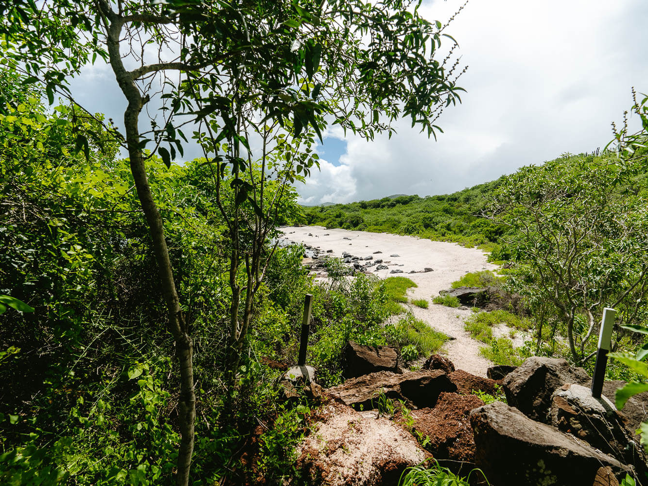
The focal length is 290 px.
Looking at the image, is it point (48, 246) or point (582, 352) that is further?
point (582, 352)

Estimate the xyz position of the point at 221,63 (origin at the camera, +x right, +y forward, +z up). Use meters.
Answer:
(-0.45, 1.27, 0.79)

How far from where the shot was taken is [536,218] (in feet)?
18.2

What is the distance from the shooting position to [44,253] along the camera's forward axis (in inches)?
88.4

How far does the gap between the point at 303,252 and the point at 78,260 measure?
4486mm

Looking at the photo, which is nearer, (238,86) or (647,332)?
(647,332)

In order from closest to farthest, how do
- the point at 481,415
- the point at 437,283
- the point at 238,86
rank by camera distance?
the point at 238,86 < the point at 481,415 < the point at 437,283

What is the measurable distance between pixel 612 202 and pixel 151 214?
7.39 meters

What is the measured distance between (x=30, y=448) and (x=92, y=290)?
6.49ft

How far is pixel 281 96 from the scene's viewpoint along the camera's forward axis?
1115 millimetres

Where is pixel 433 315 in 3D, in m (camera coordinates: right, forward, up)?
(3.45, 9.00, -2.28)

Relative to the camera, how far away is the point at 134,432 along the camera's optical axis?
7.54 ft

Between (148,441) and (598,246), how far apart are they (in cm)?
734

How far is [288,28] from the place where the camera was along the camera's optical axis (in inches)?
57.5

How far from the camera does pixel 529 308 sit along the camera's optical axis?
8742mm

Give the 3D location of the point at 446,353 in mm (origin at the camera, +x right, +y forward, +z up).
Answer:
(2773, 6445, -2500)

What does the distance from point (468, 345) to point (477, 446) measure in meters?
5.07

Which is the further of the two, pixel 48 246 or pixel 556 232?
pixel 556 232

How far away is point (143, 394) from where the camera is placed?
2237 mm

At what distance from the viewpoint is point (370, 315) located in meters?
6.51

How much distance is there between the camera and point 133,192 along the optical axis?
2.83m

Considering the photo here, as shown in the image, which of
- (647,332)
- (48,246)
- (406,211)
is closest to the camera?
(647,332)

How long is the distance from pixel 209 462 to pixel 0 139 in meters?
3.06
